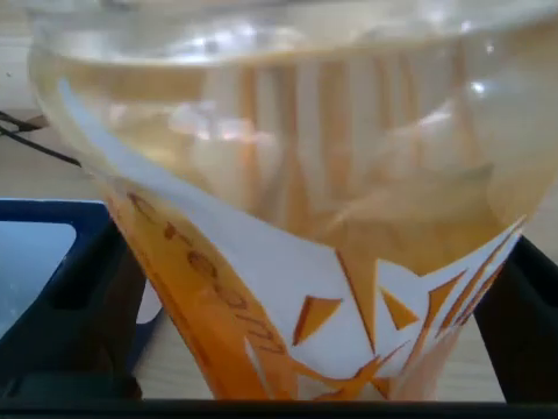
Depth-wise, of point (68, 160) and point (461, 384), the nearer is point (461, 384).
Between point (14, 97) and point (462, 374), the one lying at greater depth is point (14, 97).
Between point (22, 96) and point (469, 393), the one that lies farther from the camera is point (22, 96).
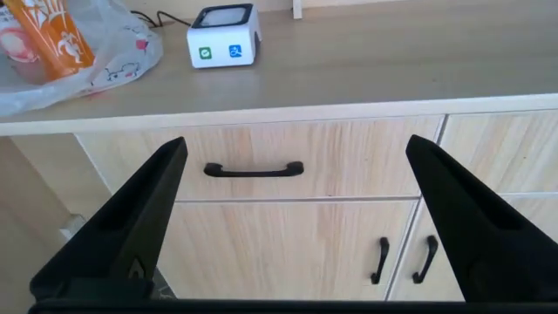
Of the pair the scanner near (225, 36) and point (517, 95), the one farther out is the scanner near (225, 36).
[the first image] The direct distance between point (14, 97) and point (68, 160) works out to 18.6 centimeters.
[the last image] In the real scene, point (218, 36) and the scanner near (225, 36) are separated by 0.8 centimeters, point to point.
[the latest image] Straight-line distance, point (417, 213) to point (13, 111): 45.7 centimeters.
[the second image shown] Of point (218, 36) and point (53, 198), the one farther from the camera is point (53, 198).
